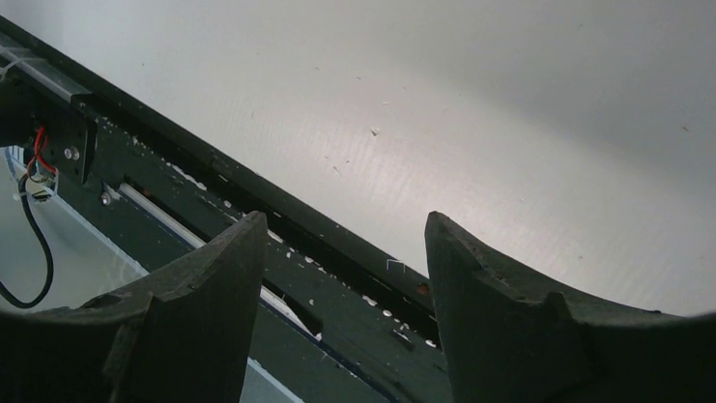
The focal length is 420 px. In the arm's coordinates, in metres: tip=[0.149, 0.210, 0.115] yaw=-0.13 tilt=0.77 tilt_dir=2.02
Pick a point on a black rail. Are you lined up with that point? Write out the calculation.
Black rail: at (227, 181)
Spot straight below the gripper: (437, 155)
Gap right in the image ≈ -0.169 m
Gap up in the image ≈ -0.040 m
Image right, in the arm's axes = (cos(yaw), sin(yaw)) = (cos(-0.13), sin(-0.13)) = (0.992, -0.130)
Image up, in the arm's axes = (-sin(yaw), cos(yaw)) = (0.130, 0.992)
Move = gap right · image right + gap up · image up = -0.169 · (0.992, -0.130) + (-0.040) · (0.130, 0.992) = (-0.173, -0.018) m
New position = tip + move = (0.149, 0.210) + (-0.173, -0.018) = (-0.024, 0.192) m
Length of the move = √((-0.173)² + (-0.018)²) = 0.174 m
Lined up (within 0.02 m)? 0.174 ≥ 0.02, so no
